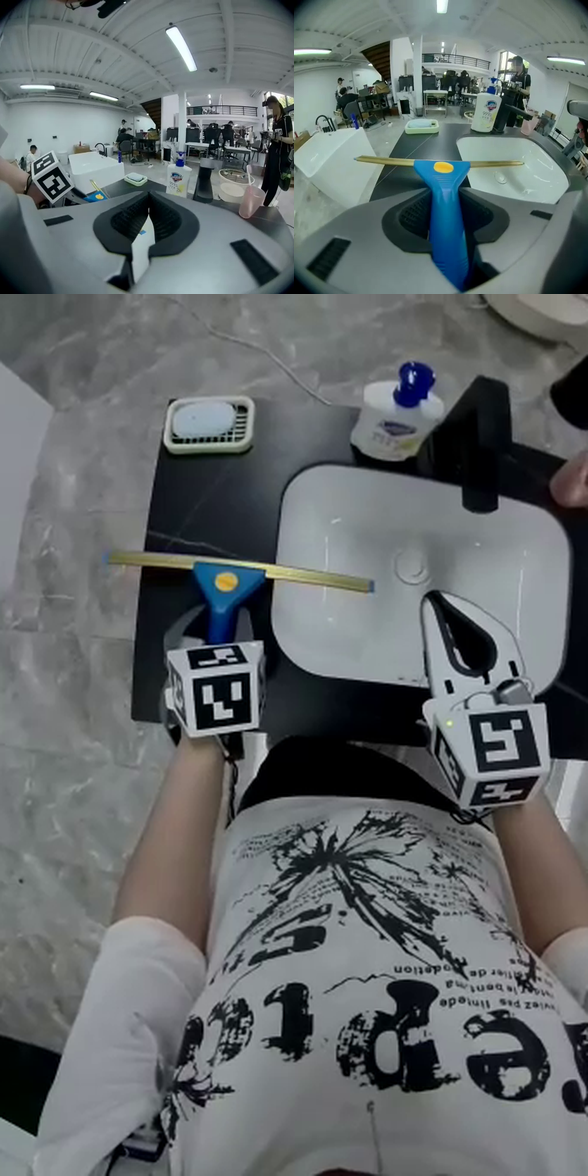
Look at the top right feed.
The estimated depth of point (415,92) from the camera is 9 feet.
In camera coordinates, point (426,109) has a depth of 10 feet.
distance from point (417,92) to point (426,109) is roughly 2 feet
